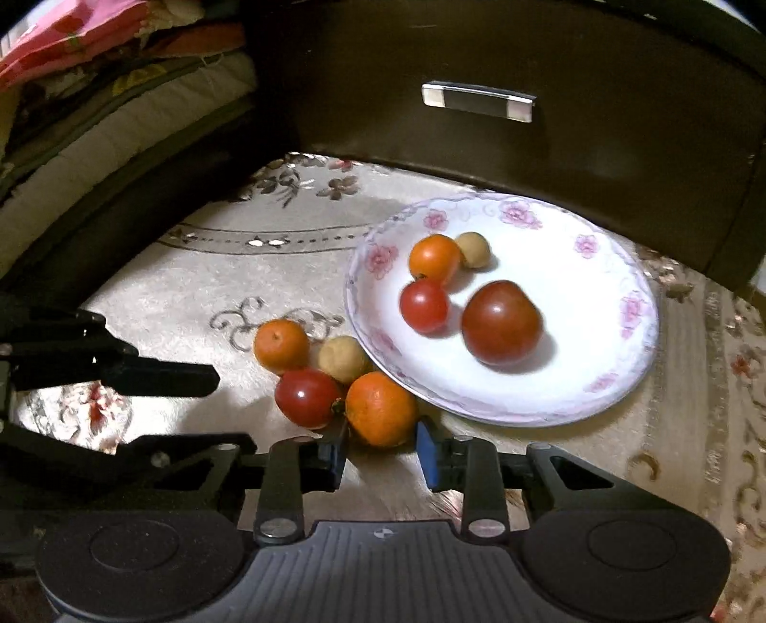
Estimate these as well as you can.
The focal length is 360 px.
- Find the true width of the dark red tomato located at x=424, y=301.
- 26 mm.
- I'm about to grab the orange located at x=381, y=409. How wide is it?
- 30 mm.
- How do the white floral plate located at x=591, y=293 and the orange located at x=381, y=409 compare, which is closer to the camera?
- The orange.
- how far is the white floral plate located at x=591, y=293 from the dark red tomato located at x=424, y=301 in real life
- 111 mm.
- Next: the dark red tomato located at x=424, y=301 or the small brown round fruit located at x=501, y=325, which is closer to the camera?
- The small brown round fruit.
